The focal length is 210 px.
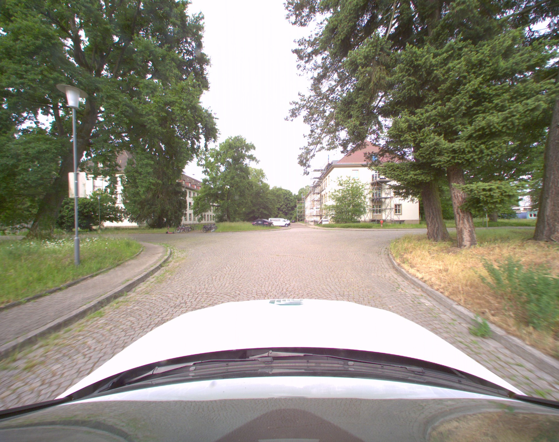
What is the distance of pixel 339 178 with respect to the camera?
4167cm

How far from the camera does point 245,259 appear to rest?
317 inches

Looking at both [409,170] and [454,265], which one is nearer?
[454,265]

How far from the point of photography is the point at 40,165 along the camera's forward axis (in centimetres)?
1161

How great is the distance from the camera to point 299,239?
1587 centimetres

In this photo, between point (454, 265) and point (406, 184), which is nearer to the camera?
point (454, 265)

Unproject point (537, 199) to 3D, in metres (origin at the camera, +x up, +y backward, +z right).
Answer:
(0.66, -7.02, 8.51)

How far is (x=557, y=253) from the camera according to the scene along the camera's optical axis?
5491 millimetres

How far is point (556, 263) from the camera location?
483 cm

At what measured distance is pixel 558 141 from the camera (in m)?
6.39

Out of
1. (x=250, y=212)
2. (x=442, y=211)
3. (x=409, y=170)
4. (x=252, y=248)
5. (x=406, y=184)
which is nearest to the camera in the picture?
(x=409, y=170)

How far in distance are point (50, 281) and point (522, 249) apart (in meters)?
12.5

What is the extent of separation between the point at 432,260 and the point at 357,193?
33125mm

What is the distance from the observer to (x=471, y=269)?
4633mm

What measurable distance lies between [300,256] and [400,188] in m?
7.17

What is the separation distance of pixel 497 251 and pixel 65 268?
12.4 m

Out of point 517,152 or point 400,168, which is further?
point 517,152

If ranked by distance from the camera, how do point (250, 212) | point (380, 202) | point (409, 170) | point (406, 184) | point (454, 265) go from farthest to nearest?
point (250, 212) > point (380, 202) > point (406, 184) > point (409, 170) > point (454, 265)

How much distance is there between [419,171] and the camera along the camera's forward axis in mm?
7565

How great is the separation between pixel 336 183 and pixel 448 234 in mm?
33213

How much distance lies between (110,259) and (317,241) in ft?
35.3

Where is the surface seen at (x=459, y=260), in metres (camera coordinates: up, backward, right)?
(-1.12, -5.80, 4.88)

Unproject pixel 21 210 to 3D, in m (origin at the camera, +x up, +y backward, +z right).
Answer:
(0.70, -16.59, -20.74)
